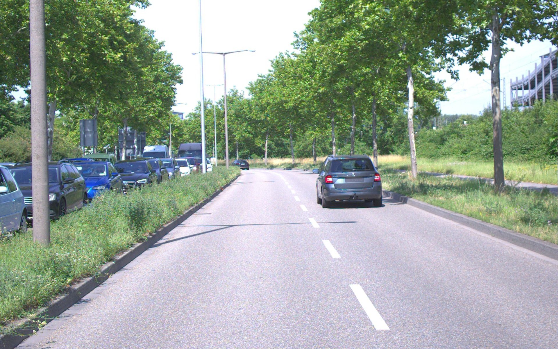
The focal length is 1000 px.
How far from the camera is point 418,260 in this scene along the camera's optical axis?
13.6 metres

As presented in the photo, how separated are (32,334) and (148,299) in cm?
239

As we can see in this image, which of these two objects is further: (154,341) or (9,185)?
(9,185)

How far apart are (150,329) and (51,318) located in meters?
1.00

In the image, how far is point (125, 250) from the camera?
13698mm

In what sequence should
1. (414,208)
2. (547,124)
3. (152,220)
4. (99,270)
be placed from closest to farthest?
(99,270), (152,220), (414,208), (547,124)

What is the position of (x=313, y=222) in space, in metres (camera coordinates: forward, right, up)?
(20.97, 0.76, -1.08)

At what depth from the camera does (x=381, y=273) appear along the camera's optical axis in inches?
480

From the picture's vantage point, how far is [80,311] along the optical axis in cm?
976

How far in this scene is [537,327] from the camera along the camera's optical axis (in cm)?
852

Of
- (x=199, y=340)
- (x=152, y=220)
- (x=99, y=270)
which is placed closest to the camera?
(x=199, y=340)

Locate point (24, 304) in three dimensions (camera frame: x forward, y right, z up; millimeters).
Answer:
(8626, -2189, -1150)

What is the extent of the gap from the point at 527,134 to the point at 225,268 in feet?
178

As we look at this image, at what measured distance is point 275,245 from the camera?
16.0 m

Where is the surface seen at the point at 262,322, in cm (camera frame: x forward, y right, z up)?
(891, -13, -135)

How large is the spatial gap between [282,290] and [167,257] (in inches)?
168

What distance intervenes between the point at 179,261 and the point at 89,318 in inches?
191

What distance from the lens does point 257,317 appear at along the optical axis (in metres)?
9.14

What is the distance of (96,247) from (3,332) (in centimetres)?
438

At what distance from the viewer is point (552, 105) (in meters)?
66.0

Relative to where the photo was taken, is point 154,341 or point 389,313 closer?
point 154,341

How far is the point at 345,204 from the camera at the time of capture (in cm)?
2737

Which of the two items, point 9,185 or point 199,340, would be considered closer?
point 199,340
